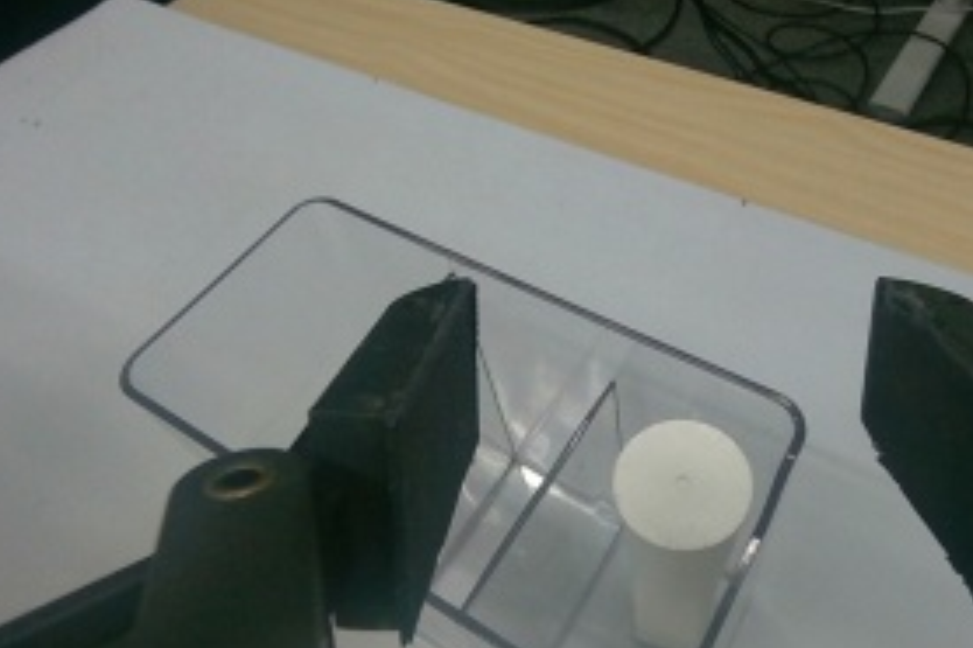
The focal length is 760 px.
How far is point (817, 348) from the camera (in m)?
0.27
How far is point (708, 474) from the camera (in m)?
0.14
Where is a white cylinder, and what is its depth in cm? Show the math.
Position in the image: (684, 485)
Endpoints: (624, 516), (727, 551)
Apparent span = sqrt((727 - 624)**2 + (551 - 516)**2) = 109 px
Physical span ~ 2.0 cm
Distance from the camera = focal length * physical span / apparent span = 760 * 2.0 / 109 = 13.9 cm
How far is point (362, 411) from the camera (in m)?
0.07
